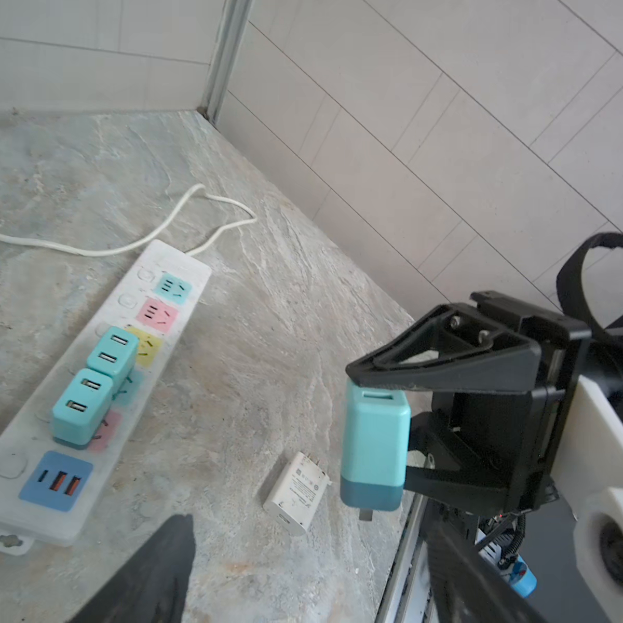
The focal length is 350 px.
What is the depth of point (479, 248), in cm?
63.9
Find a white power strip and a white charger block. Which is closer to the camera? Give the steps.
White power strip: at (2, 486), depth ≈ 23.7 cm
White charger block: at (297, 490), depth ≈ 34.3 cm
Compare the depths: 23.7 < 34.3
Answer: white power strip
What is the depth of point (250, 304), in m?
0.48
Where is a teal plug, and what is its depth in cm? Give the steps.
Position in the image: (375, 448)
Endpoints: (343, 443), (407, 448)
Apparent size = √((407 − 343)² + (448 − 443)²) = 64 px
True size ≈ 2.8 cm
Depth = focal length × true size ÷ apparent size = 350 × 2.8 ÷ 64 = 15.3 cm
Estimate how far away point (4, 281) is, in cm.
33.9
